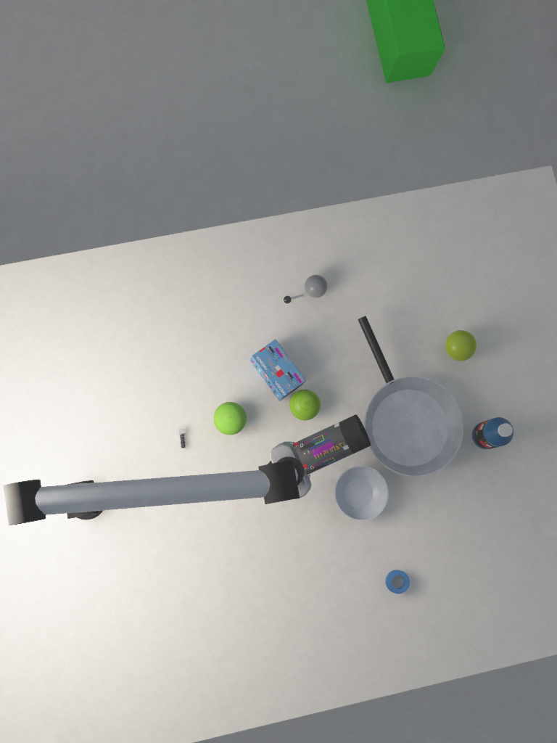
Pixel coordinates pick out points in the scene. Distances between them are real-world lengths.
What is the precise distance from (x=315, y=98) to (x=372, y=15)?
343 mm

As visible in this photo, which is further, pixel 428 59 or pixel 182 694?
pixel 428 59

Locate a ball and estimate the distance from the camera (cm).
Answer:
(315, 286), 231.0 cm

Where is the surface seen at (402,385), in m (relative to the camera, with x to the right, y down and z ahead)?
(0.300, 0.034, 2.329)

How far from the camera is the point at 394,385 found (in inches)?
91.29

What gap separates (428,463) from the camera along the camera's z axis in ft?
7.606

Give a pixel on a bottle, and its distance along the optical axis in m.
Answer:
(492, 433), 2.221 m

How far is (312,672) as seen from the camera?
223.1 cm

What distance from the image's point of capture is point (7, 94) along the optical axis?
122.89 inches

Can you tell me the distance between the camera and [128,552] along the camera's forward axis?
7.334 feet

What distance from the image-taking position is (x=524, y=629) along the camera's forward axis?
228.7 cm

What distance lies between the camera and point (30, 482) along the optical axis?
1.745 m

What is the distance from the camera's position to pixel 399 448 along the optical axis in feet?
7.617

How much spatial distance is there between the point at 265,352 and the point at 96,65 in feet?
4.709

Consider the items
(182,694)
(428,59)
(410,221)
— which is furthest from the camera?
(428,59)

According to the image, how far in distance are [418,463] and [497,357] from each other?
33.2 cm

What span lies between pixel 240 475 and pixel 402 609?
0.684m

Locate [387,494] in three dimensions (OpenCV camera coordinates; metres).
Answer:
(0.257, 0.289, 2.270)

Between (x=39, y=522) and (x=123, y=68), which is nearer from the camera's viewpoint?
(x=39, y=522)
